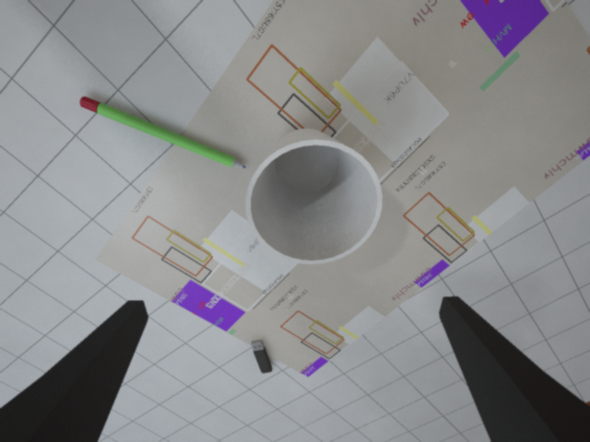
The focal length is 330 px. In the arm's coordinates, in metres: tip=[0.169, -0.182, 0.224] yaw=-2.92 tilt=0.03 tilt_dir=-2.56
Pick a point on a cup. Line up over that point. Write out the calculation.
Cup: pixel (312, 199)
Where the gripper would land: (288, 155)
Gap right in the picture ~ 0.021 m
Gap up in the picture ~ -0.036 m
Picture right, in the arm's axes = (cos(yaw), sin(yaw)) = (cos(-2.92), sin(-2.92)) = (-0.976, -0.220)
Picture up, in the arm's axes = (-sin(yaw), cos(yaw)) = (0.220, -0.976)
Move = gap right * picture right + gap up * picture up = 0.021 * (-0.976, -0.220) + (-0.036) * (0.220, -0.976) = (-0.028, 0.031) m
New position = tip + move = (0.169, -0.182) + (-0.028, 0.031) = (0.141, -0.151) m
Length of the move = sqrt((-0.028)**2 + 0.031**2) = 0.042 m
Lined up before moving (within 0.02 m)? 0.042 >= 0.02, so no
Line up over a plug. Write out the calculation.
Plug: pixel (261, 356)
Where the gripper would land: (288, 155)
Gap right in the picture ~ -0.037 m
Gap up in the picture ~ -0.235 m
Picture right, in the arm's axes = (cos(yaw), sin(yaw)) = (cos(-2.92), sin(-2.92)) = (-0.976, -0.220)
Picture up, in the arm's axes = (-sin(yaw), cos(yaw)) = (0.220, -0.976)
Move = gap right * picture right + gap up * picture up = -0.037 * (-0.976, -0.220) + (-0.235) * (0.220, -0.976) = (-0.016, 0.237) m
New position = tip + move = (0.169, -0.182) + (-0.016, 0.237) = (0.153, 0.055) m
Length of the move = sqrt((-0.016)**2 + 0.237**2) = 0.238 m
Lined up before moving (within 0.02 m)? 0.238 >= 0.02, so no
